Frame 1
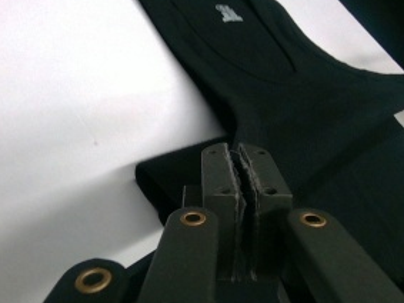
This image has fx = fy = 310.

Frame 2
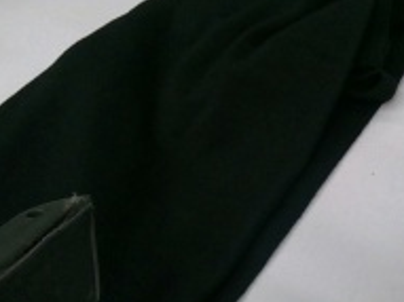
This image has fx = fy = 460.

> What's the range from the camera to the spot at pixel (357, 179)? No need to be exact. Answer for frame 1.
~27 cm
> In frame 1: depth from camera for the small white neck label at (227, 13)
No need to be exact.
~31 cm
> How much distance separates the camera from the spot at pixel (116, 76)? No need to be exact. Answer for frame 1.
~19 cm
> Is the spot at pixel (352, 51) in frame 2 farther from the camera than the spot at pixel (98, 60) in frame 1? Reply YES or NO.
YES
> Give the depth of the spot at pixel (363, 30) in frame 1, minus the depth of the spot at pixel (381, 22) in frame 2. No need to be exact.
33 cm
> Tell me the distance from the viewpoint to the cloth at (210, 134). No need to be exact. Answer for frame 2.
~25 cm
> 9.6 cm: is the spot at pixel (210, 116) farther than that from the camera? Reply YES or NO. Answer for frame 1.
YES
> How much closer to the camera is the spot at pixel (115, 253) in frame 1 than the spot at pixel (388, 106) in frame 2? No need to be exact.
10 cm
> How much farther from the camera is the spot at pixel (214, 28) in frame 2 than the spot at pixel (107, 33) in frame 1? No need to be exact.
10 cm
